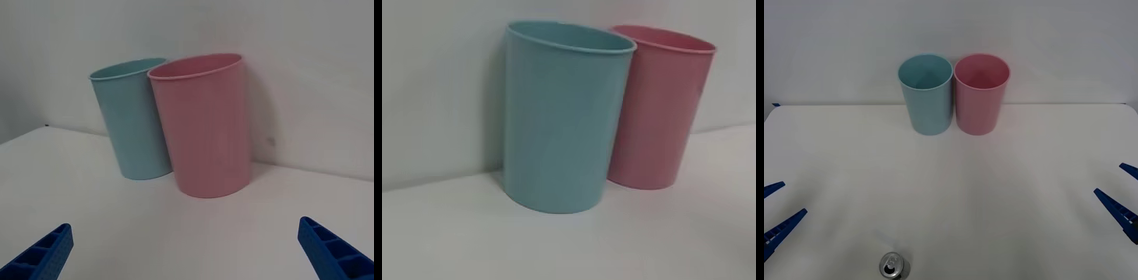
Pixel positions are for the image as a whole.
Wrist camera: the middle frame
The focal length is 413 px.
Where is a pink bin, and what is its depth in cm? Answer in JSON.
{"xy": [659, 109], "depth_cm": 60.1}
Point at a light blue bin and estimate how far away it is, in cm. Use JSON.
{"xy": [567, 121], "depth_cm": 50.1}
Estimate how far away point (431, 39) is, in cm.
50.5
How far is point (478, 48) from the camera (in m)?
0.545
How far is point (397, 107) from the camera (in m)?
0.520
